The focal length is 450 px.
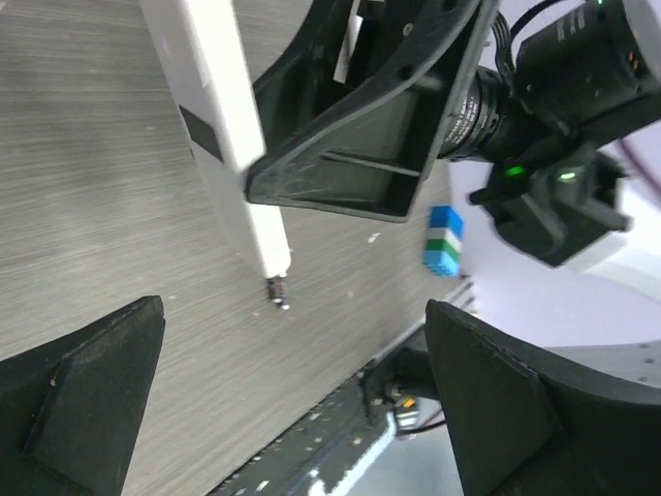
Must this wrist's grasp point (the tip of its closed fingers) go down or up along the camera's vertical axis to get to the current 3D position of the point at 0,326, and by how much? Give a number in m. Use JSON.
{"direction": "down", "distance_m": 0.027}

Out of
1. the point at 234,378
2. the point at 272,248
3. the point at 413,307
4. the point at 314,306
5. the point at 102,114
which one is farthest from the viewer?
the point at 413,307

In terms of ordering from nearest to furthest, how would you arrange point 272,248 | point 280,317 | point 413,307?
point 272,248
point 280,317
point 413,307

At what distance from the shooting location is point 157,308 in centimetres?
14.1

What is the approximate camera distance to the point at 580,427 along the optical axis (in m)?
0.069

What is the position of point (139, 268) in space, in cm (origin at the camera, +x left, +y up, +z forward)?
(14.2, -1.5, 32.3)

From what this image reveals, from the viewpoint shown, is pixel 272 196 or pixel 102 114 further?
pixel 102 114

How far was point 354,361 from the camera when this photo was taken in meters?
0.555

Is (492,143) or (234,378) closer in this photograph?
(492,143)

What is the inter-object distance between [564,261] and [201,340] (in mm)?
282

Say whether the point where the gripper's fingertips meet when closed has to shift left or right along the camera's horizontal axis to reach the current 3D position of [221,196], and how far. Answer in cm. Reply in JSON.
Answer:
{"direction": "left", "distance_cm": 3.6}

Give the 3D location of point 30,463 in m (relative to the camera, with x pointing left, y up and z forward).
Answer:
(0.051, -0.037, 0.072)

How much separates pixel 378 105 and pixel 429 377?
0.475 meters

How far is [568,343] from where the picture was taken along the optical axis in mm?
803

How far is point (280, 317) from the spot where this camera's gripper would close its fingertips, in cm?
30.6

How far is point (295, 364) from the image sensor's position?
18.29 inches

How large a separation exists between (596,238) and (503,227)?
58 mm

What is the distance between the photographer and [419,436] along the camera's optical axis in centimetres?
69.6

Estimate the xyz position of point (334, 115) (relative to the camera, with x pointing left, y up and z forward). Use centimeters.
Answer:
(-0.1, 5.4, 18.2)

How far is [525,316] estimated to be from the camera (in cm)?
83.9

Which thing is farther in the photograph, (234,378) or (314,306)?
(314,306)

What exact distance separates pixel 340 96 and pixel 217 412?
0.928 ft

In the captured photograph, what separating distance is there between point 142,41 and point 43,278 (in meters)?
0.187

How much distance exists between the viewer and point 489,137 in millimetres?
260

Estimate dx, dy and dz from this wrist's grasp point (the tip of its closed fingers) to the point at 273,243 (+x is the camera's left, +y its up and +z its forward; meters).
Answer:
(0.013, 0.021, 0.053)

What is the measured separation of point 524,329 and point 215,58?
830mm

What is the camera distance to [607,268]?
31.7 centimetres
